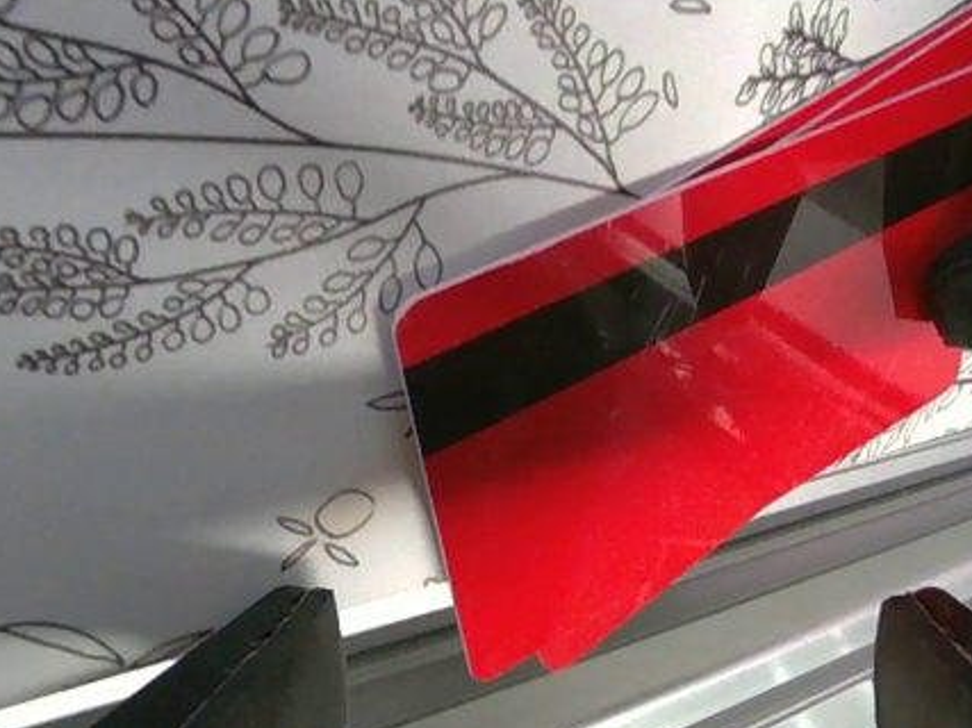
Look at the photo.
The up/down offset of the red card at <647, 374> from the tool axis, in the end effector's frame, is 16mm up.
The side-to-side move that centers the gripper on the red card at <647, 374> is 4mm to the right.
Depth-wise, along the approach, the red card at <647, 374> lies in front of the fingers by 23mm.
